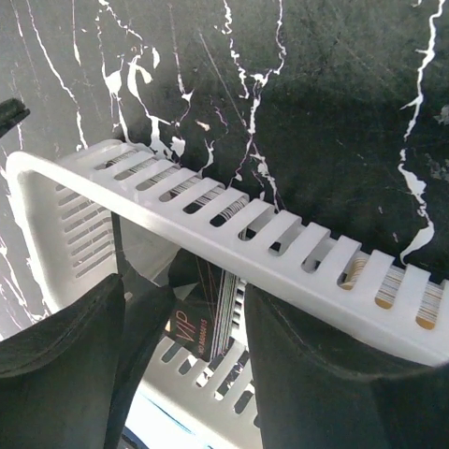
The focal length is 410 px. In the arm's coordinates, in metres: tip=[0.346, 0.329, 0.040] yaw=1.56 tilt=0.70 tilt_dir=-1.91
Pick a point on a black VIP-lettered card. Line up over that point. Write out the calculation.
Black VIP-lettered card: at (195, 329)
Where the gripper would land: (190, 274)
Offset right in the image: about 0.004 m
Offset up in the image: about -0.026 m
Image right, in the arm's axes = (cos(yaw), sin(yaw)) = (cos(1.56), sin(1.56)) = (0.011, 1.000)
Image up, in the arm's axes = (-sin(yaw), cos(yaw)) = (-1.000, 0.011)
Move = offset right * image right + offset up * image up = 0.004 * (0.011, 1.000) + (-0.026) * (-1.000, 0.011) = (0.026, 0.004) m
New position = tip + move = (0.346, 0.329) + (0.026, 0.004) = (0.372, 0.333) m
Length of the move = sqrt(0.026^2 + 0.004^2) = 0.026 m
Already lined up (within 0.02 m)? 0.026 >= 0.02, so no
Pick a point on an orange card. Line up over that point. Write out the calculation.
Orange card: at (386, 301)
Where the gripper would land: (190, 274)
Offset right in the image: about 0.064 m
Offset up in the image: about 0.032 m (measured in the arm's xy plane; from this camera angle, the point appears below the landing spot)
Image right, in the arm's axes = (cos(yaw), sin(yaw)) = (cos(1.56), sin(1.56)) = (0.011, 1.000)
Image up, in the arm's axes = (-sin(yaw), cos(yaw)) = (-1.000, 0.011)
Move = offset right * image right + offset up * image up = 0.064 * (0.011, 1.000) + 0.032 * (-1.000, 0.011) = (-0.031, 0.064) m
New position = tip + move = (0.346, 0.329) + (-0.031, 0.064) = (0.315, 0.393) m
Length of the move = sqrt((-0.031)^2 + 0.064^2) = 0.071 m
Already lined up (within 0.02 m)? 0.071 >= 0.02, so no
